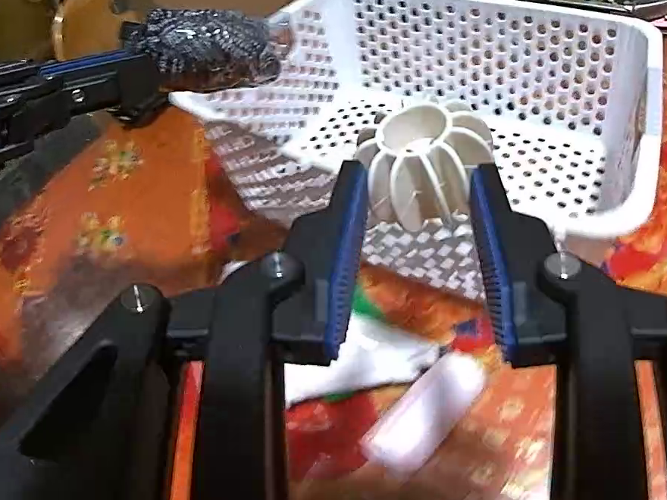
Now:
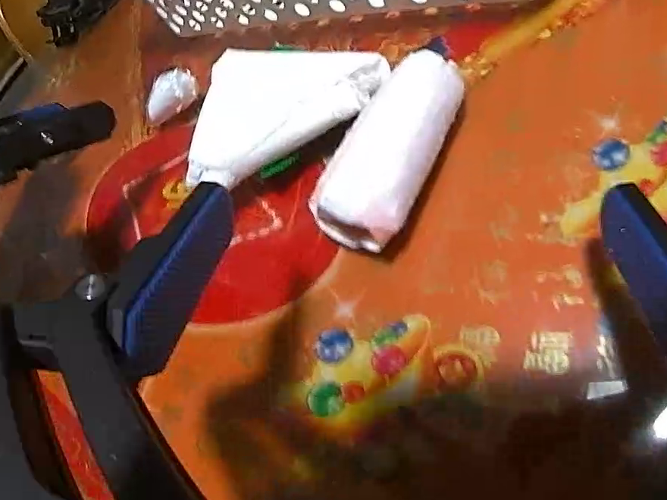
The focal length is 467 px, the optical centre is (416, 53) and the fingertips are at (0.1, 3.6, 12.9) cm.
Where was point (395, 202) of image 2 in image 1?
[422, 457]
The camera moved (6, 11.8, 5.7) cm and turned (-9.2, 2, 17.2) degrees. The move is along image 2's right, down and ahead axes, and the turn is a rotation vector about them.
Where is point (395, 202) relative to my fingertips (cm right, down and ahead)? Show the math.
Same point in image 1: (422, 457)
Lens distortion: too large to triangulate
Depth ≈ 14.3 cm
Right of the camera ≈ -0.7 cm
Down from the camera ≈ 4.8 cm
Offset = (right, down, depth) - fingertips = (-0.7, 4.8, 14.3) - (0.1, 3.6, 12.9) = (-0.8, 1.2, 1.4) cm
Between the fingers? maybe
